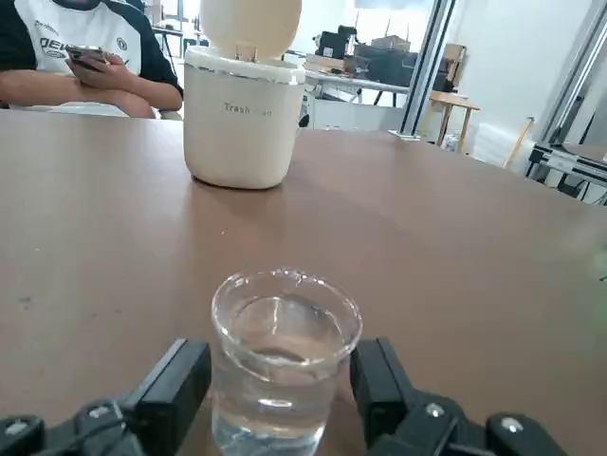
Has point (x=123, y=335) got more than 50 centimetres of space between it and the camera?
no
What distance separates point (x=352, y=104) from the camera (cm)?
The depth is 269.0 centimetres.
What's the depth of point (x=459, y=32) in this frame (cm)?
Maybe 433.9 centimetres.
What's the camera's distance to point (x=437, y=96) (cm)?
Close to 255.9 centimetres.
